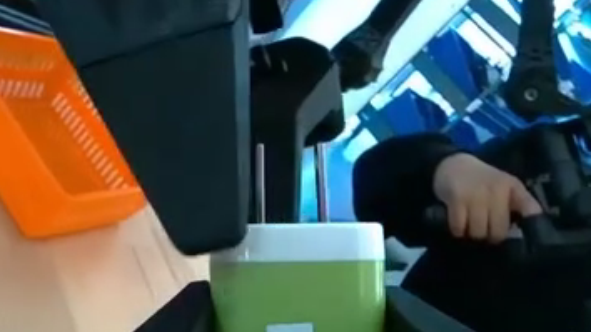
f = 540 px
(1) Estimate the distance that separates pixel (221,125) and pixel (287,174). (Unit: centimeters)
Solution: It's about 6 centimeters.
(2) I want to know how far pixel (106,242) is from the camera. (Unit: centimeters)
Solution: 37 centimeters, roughly.
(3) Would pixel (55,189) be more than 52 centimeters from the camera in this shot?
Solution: no
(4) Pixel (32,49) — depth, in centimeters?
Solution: 39 centimeters.
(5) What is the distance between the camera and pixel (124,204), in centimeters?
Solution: It's 36 centimeters away.
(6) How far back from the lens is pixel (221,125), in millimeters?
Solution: 87 millimeters.
